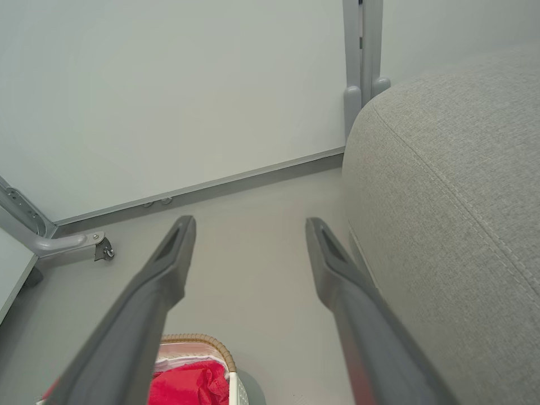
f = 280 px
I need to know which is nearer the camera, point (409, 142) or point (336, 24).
point (409, 142)
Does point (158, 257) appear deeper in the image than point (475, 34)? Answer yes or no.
no
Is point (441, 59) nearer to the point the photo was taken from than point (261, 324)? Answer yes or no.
no
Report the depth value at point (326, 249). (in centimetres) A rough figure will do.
9
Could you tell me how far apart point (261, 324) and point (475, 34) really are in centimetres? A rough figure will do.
76
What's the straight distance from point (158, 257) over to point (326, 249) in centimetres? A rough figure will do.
5
